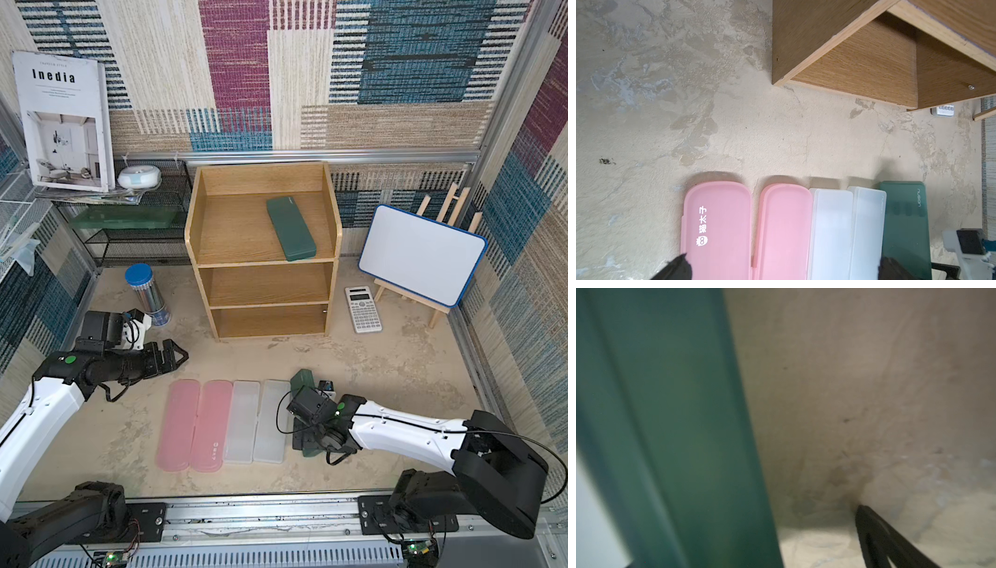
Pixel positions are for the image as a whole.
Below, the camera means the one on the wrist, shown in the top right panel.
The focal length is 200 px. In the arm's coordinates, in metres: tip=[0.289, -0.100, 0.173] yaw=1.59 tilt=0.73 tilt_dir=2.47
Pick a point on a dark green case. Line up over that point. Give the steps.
Dark green case: at (905, 227)
Going straight down, the gripper lands at: (724, 213)
Offset right in the image ≈ 0.305 m
Offset up in the image ≈ -0.051 m
Image right, in the arm's axes = (cos(yaw), sin(yaw)) = (cos(1.59), sin(1.59)) = (-0.019, 1.000)
Image up, in the arm's axes = (-sin(yaw), cos(yaw)) = (-1.000, -0.019)
Move = offset right * image right + offset up * image up = 0.305 * (-0.019, 1.000) + (-0.051) * (-1.000, -0.019) = (0.045, 0.306) m
New position = tip + move = (0.289, -0.100) + (0.045, 0.306) = (0.334, 0.206) m
Distance to move = sqrt(0.045^2 + 0.306^2) = 0.309 m
Lined up to begin with (within 0.02 m)? 0.309 >= 0.02, so no
